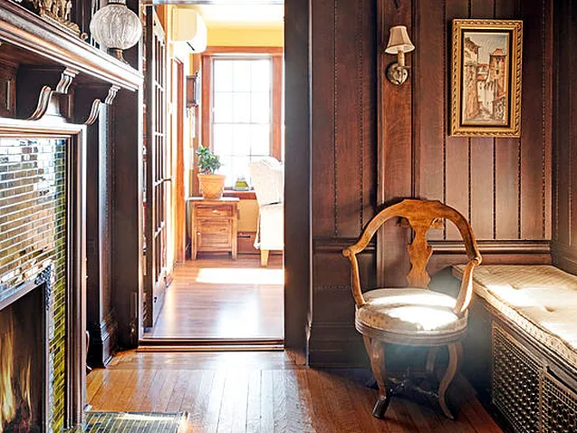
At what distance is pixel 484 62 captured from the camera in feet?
13.0

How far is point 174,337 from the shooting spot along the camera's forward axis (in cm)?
462

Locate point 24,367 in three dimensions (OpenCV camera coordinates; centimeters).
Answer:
(-101, 57, 272)

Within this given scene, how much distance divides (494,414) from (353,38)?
2098 millimetres

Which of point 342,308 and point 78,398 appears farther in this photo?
point 342,308

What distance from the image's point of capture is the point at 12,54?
207cm

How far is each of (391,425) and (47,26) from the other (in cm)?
236

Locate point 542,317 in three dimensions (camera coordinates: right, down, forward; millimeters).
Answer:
(1034, 410, 2956)

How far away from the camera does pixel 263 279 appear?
22.1ft

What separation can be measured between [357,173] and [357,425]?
139 cm

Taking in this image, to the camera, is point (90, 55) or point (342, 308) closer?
point (90, 55)

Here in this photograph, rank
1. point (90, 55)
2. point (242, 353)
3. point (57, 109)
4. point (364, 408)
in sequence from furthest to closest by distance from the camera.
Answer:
point (242, 353) > point (364, 408) > point (57, 109) > point (90, 55)

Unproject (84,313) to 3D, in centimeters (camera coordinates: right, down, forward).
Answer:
(-94, 45, 329)

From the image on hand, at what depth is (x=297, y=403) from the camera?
3.58 meters

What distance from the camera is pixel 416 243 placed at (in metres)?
3.94

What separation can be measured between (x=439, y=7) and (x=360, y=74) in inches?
22.7

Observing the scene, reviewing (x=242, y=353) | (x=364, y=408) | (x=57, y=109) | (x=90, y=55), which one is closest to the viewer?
(x=90, y=55)

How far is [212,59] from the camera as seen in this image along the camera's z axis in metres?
8.65

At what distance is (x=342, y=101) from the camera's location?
3993mm

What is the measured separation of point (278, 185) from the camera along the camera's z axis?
758 cm

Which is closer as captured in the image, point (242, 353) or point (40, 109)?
point (40, 109)

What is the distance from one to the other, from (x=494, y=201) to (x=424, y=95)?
723mm

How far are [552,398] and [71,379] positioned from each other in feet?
6.50
